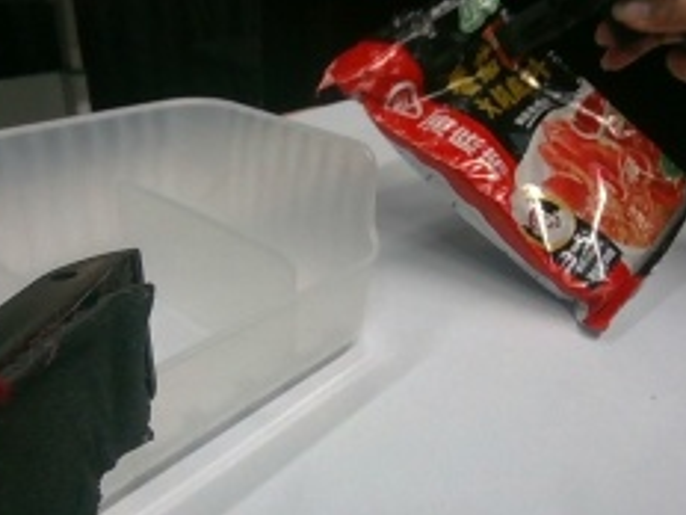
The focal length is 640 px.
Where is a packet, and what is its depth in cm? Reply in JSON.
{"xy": [569, 190], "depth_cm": 37.4}
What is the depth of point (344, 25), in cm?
150.5
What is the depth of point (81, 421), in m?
0.073
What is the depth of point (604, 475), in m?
0.251
